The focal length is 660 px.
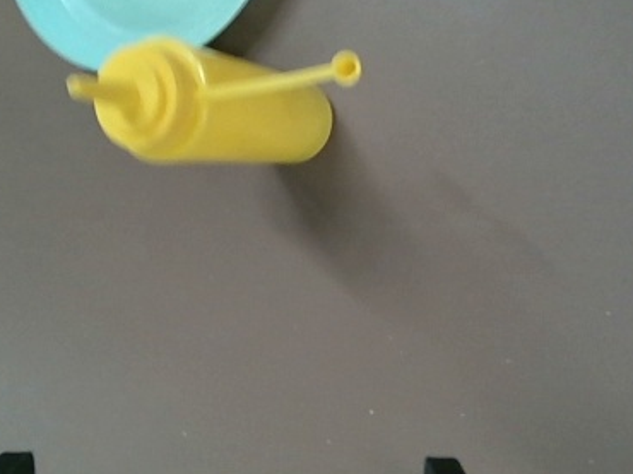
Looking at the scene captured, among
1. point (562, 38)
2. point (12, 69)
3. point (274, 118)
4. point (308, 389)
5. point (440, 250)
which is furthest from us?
point (12, 69)

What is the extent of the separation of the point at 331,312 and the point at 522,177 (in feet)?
0.415

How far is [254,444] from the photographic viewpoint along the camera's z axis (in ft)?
1.324

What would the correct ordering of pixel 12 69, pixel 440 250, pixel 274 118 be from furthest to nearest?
1. pixel 12 69
2. pixel 440 250
3. pixel 274 118

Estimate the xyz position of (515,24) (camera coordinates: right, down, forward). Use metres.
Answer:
(0.097, -0.104, 0.328)

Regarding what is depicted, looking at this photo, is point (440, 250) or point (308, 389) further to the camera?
point (308, 389)

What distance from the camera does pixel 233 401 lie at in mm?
406

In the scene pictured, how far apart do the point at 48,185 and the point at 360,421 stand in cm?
25.8

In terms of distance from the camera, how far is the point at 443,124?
344mm

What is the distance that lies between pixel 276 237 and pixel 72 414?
0.204m

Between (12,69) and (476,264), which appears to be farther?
(12,69)

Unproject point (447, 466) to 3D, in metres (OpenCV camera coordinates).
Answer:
(0.027, 0.048, 0.140)

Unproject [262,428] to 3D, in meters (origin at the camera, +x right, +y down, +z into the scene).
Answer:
(-0.033, 0.116, 0.400)

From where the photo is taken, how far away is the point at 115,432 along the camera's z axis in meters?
0.441

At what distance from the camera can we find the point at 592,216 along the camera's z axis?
0.322 m

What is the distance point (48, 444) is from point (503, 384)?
0.320 m

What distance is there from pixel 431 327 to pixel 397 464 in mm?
81

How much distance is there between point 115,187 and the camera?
422mm

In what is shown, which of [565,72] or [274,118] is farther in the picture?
[565,72]

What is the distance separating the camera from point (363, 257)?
1.202ft

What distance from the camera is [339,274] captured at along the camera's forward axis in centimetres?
37.3

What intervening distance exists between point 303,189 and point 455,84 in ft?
0.327

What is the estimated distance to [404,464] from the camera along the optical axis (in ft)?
1.211
